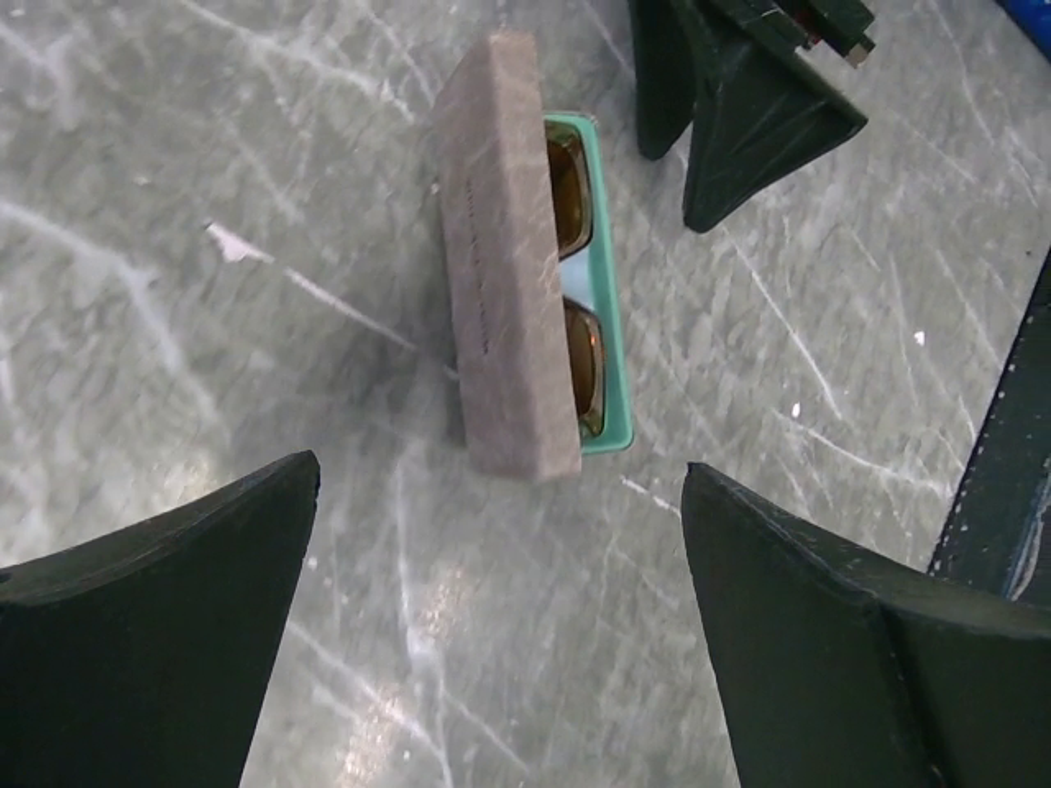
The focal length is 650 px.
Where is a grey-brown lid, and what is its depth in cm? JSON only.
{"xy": [498, 214], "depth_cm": 22.6}
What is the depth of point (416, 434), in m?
0.287
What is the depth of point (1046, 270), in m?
0.431
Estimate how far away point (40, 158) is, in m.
0.243
